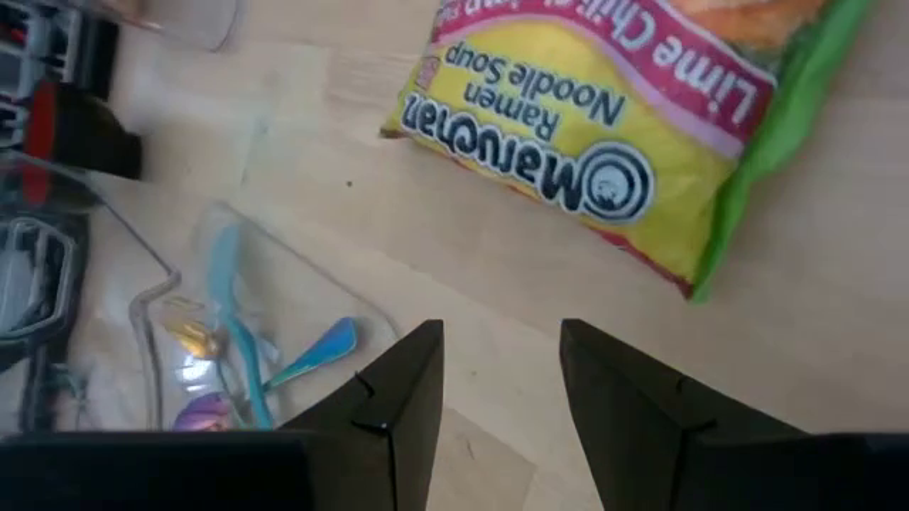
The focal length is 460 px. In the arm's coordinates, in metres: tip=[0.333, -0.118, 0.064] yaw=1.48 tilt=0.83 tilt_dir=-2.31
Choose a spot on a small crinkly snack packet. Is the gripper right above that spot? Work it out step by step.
Small crinkly snack packet: pixel (622, 105)
Going straight down, the gripper lands at: (606, 327)
Error right in the image ≈ 0.022 m
Error up in the image ≈ 0.060 m
Image right, in the arm's axes = (cos(yaw), sin(yaw)) = (cos(1.48), sin(1.48)) = (0.091, 0.996)
Image up, in the arm's axes = (-sin(yaw), cos(yaw)) = (-0.996, 0.091)
Move = error right × image right + error up × image up = 0.022 × (0.091, 0.996) + 0.060 × (-0.996, 0.091) = (-0.058, 0.027) m
New position = tip + move = (0.333, -0.118) + (-0.058, 0.027) = (0.275, -0.091) m
Distance to move = √((-0.058)² + 0.027²) = 0.064 m
Lined up (within 0.02 m)? 0.064 ≥ 0.02, so no
